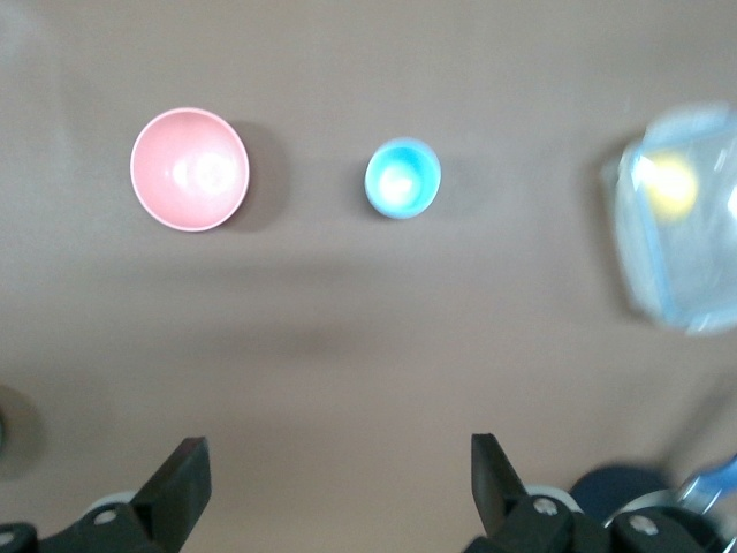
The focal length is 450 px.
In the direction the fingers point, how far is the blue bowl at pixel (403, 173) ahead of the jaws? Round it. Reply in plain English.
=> The forward offset of the blue bowl at pixel (403, 173) from the gripper's fingertips along the tool axis is 39 cm.
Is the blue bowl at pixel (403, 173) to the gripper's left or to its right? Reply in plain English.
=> To reach the blue bowl at pixel (403, 173), the hand has to go right.
